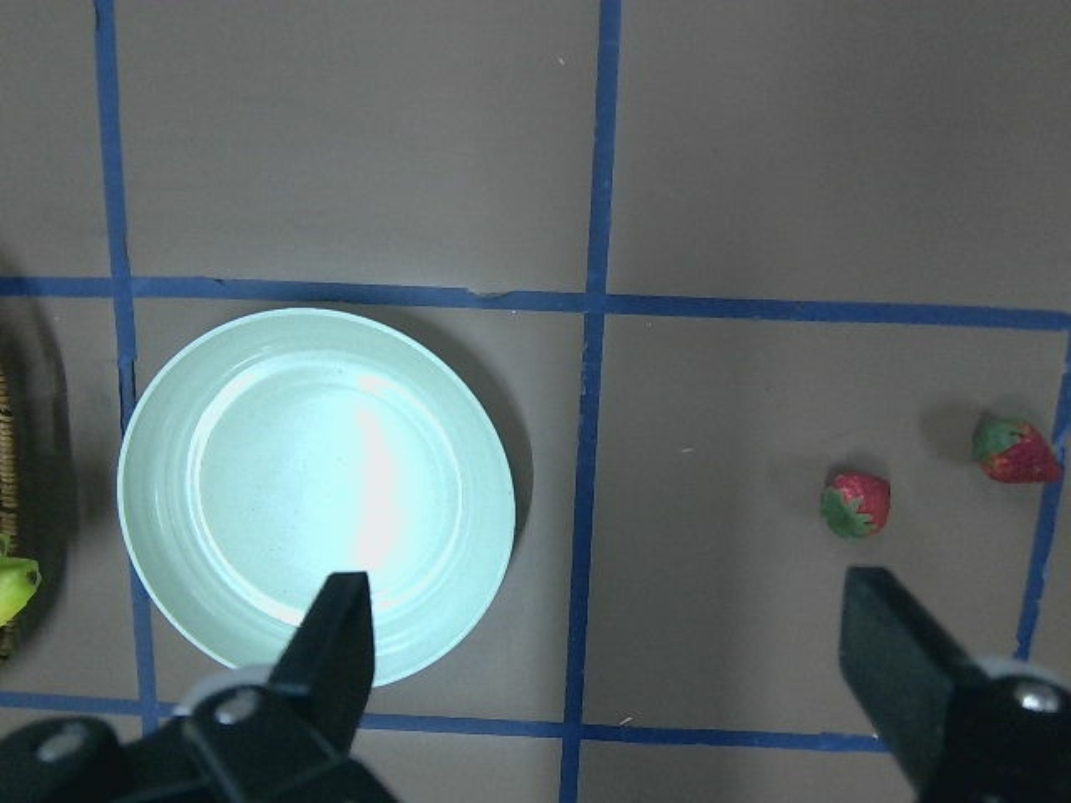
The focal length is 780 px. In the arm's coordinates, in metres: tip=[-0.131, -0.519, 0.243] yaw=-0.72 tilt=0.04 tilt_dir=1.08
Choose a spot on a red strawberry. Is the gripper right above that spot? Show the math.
Red strawberry: at (1013, 452)
Spot straight below the gripper: (586, 394)
Error right in the image ~ 0.202 m
Error up in the image ~ -0.025 m
Image right, in the arm's axes = (cos(yaw), sin(yaw)) = (cos(-0.72), sin(-0.72)) = (0.752, -0.659)
Image up, in the arm's axes = (-sin(yaw), cos(yaw)) = (0.659, 0.752)
Move = error right * image right + error up * image up = 0.202 * (0.752, -0.659) + (-0.025) * (0.659, 0.752) = (0.135, -0.152) m
New position = tip + move = (-0.131, -0.519) + (0.135, -0.152) = (0.004, -0.671) m
Length of the move = sqrt(0.135**2 + (-0.152)**2) = 0.203 m
Lined up (within 0.02 m)? 0.203 >= 0.02, so no
